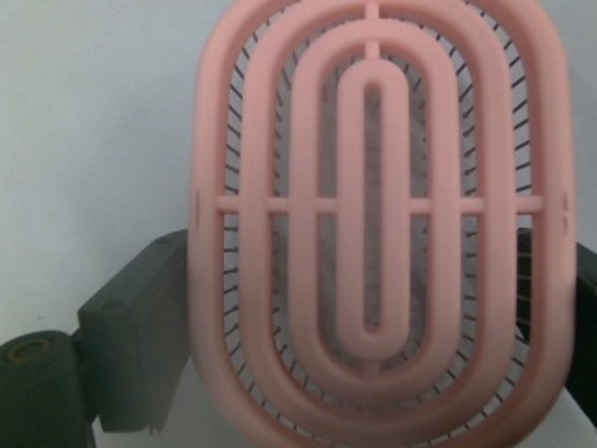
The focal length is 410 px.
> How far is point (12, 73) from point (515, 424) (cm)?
15.7 cm
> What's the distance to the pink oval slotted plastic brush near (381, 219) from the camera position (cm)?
7.2 cm
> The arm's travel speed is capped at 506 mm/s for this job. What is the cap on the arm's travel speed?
506 mm/s
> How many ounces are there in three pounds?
There are 48 ounces in three pounds.
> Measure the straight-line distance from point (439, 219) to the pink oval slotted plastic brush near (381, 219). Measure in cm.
1.0 cm
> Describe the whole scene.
A pink plastic object with rounded ends and nested oval rings fills the middle of the view, with thin dark lines showing between the rings. Dark gripper parts are visible on both sides of it. The background is plain and pale.
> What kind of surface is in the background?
A plain, pale surface
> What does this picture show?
It shows a close view of a pink, slotted plastic object between dark gripper fingers over a pale background.
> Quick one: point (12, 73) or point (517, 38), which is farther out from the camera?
point (12, 73)
